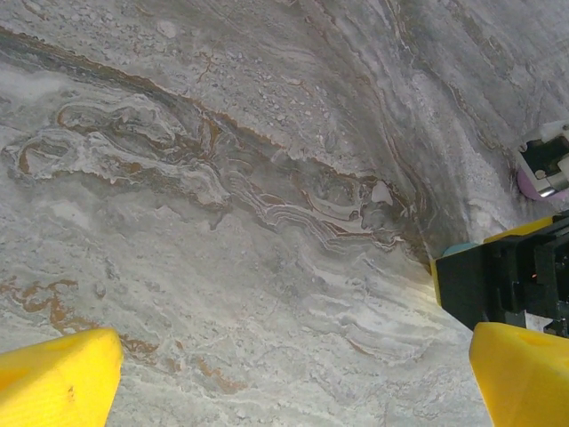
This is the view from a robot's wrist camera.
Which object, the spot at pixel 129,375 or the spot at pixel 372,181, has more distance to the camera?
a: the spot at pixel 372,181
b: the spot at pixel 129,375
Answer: a
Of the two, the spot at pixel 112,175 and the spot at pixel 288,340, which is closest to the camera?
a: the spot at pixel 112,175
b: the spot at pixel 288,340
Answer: a
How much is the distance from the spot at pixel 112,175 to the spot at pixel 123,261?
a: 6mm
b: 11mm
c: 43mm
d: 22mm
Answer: c
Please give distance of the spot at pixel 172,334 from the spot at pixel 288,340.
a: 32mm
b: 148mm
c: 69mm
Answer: c
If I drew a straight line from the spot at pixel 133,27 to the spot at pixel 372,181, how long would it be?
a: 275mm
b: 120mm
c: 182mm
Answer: c
